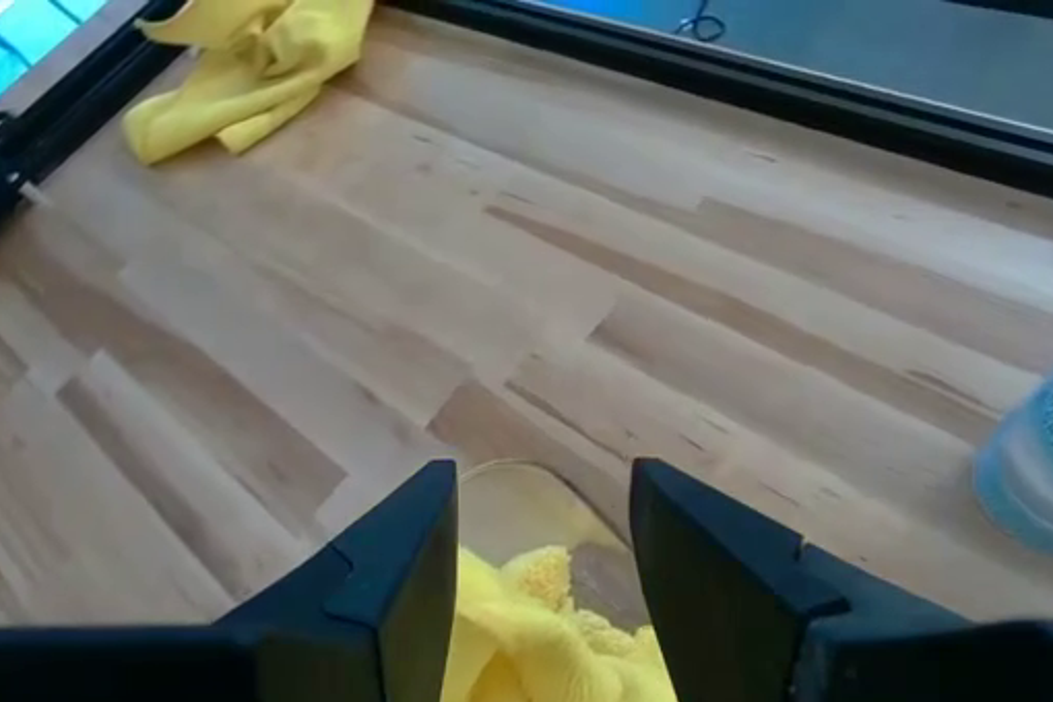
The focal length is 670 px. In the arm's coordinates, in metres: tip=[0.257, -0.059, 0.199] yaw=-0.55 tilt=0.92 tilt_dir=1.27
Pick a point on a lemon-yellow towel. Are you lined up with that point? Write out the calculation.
Lemon-yellow towel: pixel (552, 678)
Going straight down, the gripper lands at: (665, 653)
Gap right in the picture ≈ -0.025 m
Gap up in the picture ≈ -0.019 m
Picture right, in the arm's axes = (cos(yaw), sin(yaw)) = (cos(-0.55), sin(-0.55)) = (0.853, -0.523)
Picture up, in the arm's axes = (-sin(yaw), cos(yaw)) = (0.523, 0.853)
Move = gap right · picture right + gap up · picture up = -0.025 · (0.853, -0.523) + (-0.019) · (0.523, 0.853) = (-0.031, -0.003) m
Target = tip + move = (0.257, -0.059) + (-0.031, -0.003) = (0.226, -0.062) m
Distance to move = √((-0.031)² + (-0.003)²) = 0.031 m
Lined up (within 0.02 m)? 0.031 ≥ 0.02, so no
